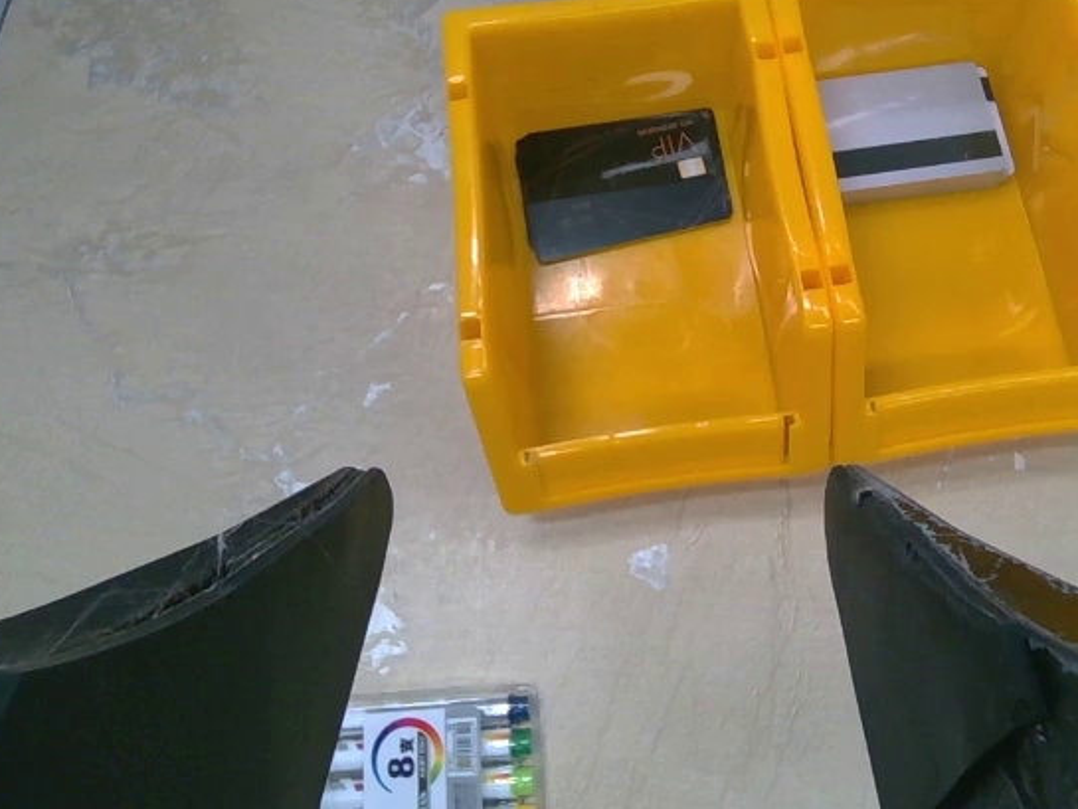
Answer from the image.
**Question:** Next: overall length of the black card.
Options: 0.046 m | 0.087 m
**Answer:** 0.087 m

